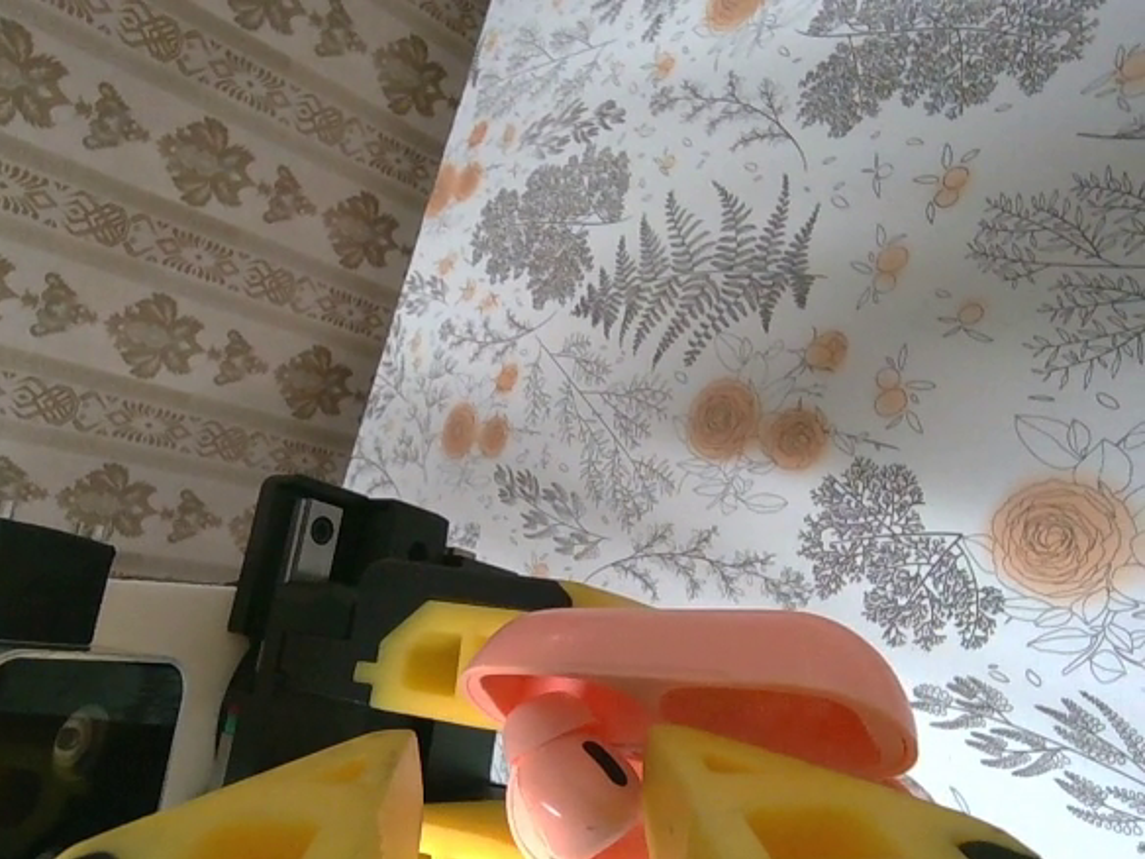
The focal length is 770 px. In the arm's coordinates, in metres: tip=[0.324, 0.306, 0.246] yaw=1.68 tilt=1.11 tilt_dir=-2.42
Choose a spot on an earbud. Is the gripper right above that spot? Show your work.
Earbud: at (571, 785)
Spot straight below the gripper: (533, 761)
Offset right in the image ≈ 0.005 m
Offset up in the image ≈ -0.003 m
Image right, in the arm's axes = (cos(yaw), sin(yaw)) = (cos(1.68), sin(1.68)) = (-0.109, 0.994)
Image up, in the arm's axes = (-sin(yaw), cos(yaw)) = (-0.994, -0.109)
Move = offset right × image right + offset up × image up = 0.005 × (-0.109, 0.994) + (-0.003) × (-0.994, -0.109) = (0.002, 0.005) m
Target = tip + move = (0.324, 0.306) + (0.002, 0.005) = (0.326, 0.311) m
Distance to move = √(0.002² + 0.005²) = 0.005 m
Lined up (within 0.02 m)? 0.005 < 0.02, so yes
